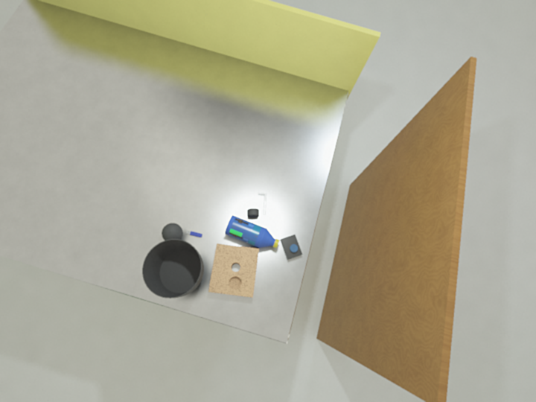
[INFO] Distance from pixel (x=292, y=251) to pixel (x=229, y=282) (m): 0.226 meters
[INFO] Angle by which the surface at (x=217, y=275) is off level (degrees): 0°
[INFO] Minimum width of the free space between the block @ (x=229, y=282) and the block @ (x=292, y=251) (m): 0.081 meters
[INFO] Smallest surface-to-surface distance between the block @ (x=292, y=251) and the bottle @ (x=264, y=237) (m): 0.009 meters
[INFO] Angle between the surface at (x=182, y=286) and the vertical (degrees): 90°
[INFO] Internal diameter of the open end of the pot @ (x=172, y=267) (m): 0.162 meters
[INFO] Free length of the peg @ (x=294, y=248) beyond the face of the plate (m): 0.012 meters
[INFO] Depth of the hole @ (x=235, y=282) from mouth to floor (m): 0.013 meters
